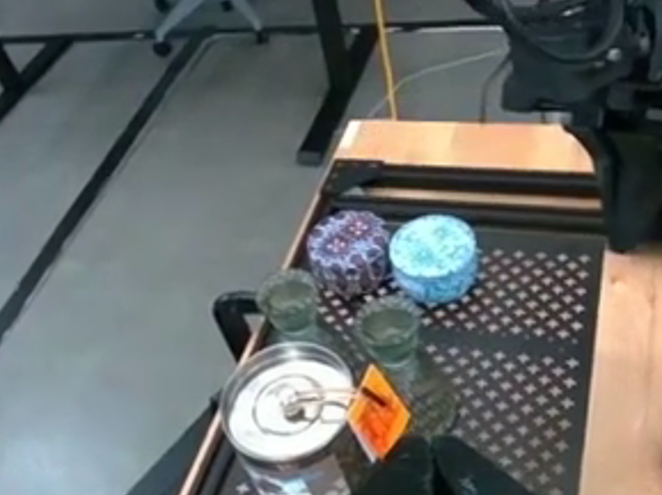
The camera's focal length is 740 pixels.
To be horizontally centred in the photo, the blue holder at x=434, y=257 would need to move left.
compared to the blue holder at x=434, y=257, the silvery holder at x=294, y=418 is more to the left in this shot.
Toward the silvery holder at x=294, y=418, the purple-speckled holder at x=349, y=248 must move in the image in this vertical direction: down.
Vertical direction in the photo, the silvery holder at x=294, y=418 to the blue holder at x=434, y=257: up.
